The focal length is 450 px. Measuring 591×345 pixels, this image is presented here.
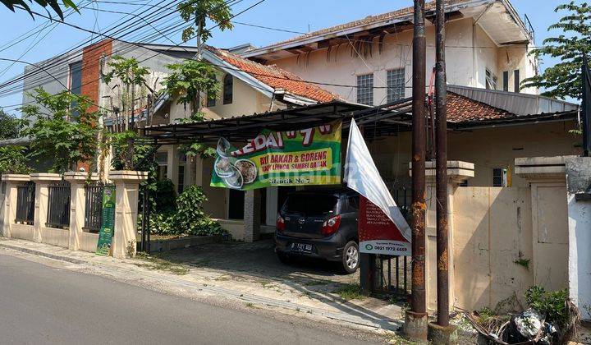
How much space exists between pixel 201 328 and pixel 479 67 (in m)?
13.2

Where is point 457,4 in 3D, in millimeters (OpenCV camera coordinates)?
(5108, -5289, 14109)

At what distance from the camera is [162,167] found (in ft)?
64.8

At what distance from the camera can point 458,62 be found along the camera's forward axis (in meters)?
15.1

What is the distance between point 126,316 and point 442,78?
18.4ft

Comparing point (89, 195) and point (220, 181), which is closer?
point (220, 181)

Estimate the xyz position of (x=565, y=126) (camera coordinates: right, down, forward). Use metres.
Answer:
(6.47, -1.09, 10.71)

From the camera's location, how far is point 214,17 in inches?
619

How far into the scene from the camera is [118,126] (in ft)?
60.4

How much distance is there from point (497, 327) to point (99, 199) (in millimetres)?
11180

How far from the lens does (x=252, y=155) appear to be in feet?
34.3

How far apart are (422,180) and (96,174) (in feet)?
38.0

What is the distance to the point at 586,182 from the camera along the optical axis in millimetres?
5516

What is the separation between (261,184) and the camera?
10.3m

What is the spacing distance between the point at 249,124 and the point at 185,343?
5907mm

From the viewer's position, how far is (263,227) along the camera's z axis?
15523 mm

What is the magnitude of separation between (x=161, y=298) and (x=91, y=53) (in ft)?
75.2

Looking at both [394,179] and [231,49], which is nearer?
[394,179]

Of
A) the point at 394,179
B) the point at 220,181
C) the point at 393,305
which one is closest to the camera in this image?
the point at 393,305

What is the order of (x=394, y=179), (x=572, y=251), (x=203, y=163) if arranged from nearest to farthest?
(x=572, y=251) < (x=394, y=179) < (x=203, y=163)

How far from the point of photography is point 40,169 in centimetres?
2498

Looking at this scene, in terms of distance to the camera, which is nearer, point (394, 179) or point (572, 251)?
point (572, 251)

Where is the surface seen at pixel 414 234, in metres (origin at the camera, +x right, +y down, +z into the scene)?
(1.61, 0.84, 6.10)
